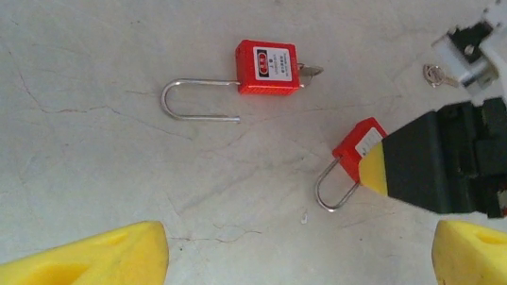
Operator: How far forward, along the gripper's axis, is the key located at (312,71) from the tips of the jaws (mm)? A rough figure will do. Leave out the unit.
Robot: 228
Operator: Should the jaws be shifted right to match up with the key located at (312,71)?
Robot: yep
